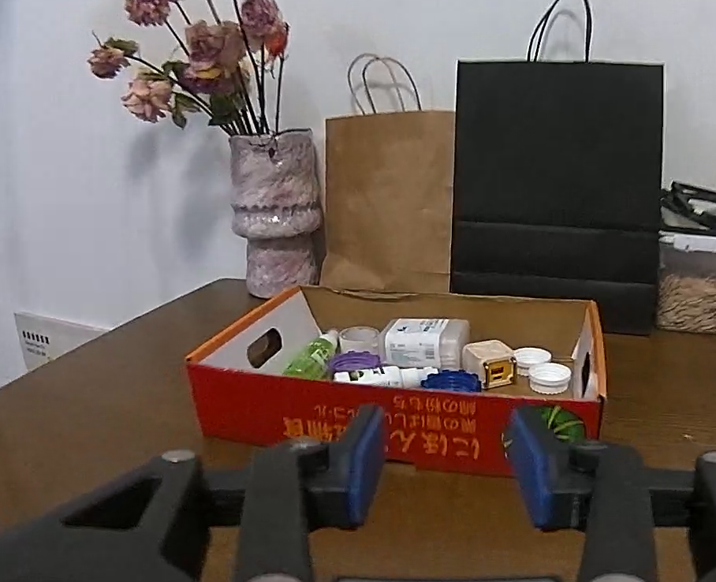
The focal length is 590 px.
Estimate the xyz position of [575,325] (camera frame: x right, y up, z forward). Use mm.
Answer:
(224, -37, 580)

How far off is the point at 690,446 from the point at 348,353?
34.0 cm

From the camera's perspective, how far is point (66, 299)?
126.7cm

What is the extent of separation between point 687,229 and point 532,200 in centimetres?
19.0

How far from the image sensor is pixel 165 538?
0.07m

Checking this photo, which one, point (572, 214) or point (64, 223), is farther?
point (64, 223)

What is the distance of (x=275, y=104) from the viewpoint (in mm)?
869

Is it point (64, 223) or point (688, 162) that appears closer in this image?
point (688, 162)

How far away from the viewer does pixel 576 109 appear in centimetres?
62.1

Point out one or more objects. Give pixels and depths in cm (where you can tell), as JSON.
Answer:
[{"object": "green bottle", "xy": [308, 358], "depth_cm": 57.1}, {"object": "white tub", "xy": [424, 340], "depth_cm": 57.5}, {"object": "food container", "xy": [699, 281], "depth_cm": 62.0}, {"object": "blue cap", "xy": [451, 381]}, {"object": "beige cube", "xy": [488, 364], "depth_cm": 54.1}]

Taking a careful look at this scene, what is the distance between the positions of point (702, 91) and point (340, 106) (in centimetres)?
52.1

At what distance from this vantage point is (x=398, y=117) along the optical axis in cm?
77.4

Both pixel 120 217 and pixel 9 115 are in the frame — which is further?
pixel 9 115

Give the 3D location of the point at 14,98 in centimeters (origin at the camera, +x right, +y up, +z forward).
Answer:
(-84.4, 44.6, 118.3)

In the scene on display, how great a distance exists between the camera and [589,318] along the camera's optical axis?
54.8cm

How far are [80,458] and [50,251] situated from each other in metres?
0.95

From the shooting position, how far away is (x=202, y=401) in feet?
1.57

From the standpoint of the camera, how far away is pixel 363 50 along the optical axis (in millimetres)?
816
